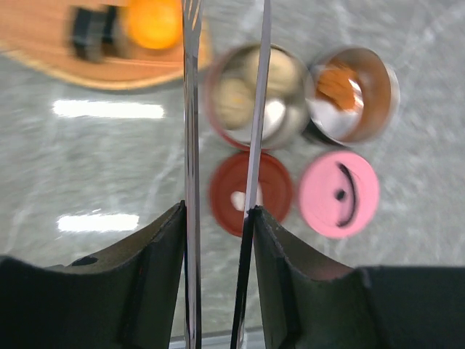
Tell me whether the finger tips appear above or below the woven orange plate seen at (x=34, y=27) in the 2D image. Below
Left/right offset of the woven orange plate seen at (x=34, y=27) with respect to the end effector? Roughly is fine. Left by 20 centimeters
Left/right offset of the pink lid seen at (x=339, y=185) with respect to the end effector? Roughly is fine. Right by 15 centimeters
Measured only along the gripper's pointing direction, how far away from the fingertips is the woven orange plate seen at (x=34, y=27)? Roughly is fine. About 22 centimeters
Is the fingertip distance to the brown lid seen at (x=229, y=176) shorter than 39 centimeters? Yep
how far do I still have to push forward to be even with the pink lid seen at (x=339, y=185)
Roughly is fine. About 16 centimeters
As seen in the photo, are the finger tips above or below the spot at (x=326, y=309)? Above
